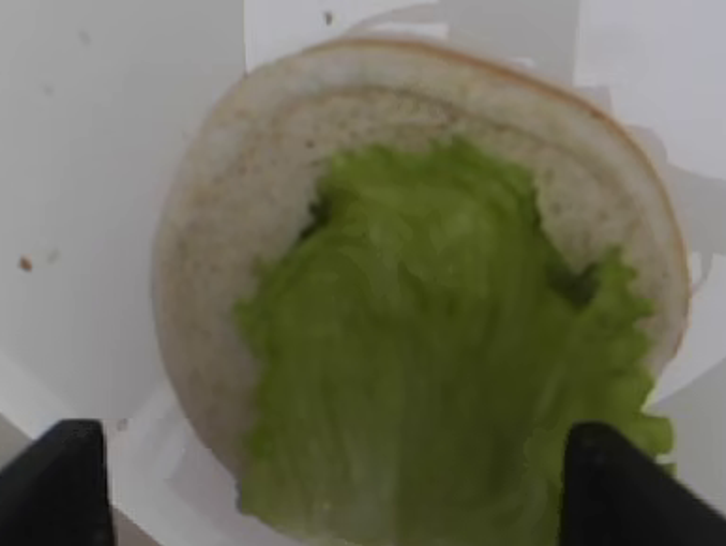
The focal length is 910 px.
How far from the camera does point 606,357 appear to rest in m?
0.143

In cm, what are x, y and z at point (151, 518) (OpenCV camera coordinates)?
(-4.4, 5.1, 19.1)

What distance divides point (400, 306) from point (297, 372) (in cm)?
2.0

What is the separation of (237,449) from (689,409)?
0.266 feet

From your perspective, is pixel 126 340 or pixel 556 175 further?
pixel 126 340

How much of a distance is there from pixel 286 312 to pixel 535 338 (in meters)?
0.039

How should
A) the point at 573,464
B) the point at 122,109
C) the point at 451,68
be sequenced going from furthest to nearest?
the point at 122,109
the point at 451,68
the point at 573,464

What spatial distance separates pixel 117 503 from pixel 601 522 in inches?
4.65

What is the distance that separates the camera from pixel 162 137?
163 millimetres

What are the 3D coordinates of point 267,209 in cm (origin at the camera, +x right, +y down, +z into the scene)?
(-1.6, -1.1, 15.1)

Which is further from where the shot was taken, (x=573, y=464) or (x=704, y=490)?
(x=704, y=490)

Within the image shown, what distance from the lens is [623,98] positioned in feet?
0.493

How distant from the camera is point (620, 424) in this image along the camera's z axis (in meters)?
0.146

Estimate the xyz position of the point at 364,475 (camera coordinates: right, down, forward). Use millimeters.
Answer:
(0, 33, 151)

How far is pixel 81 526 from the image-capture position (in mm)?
107

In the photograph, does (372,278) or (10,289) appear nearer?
(372,278)

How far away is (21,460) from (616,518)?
0.066m

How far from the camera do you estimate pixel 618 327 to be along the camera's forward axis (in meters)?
0.143

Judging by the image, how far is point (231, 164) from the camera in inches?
5.92

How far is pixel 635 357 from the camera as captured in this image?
5.69 inches

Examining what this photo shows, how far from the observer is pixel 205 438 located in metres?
0.166

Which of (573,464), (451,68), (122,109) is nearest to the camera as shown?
(573,464)

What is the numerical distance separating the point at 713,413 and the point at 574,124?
0.062 m
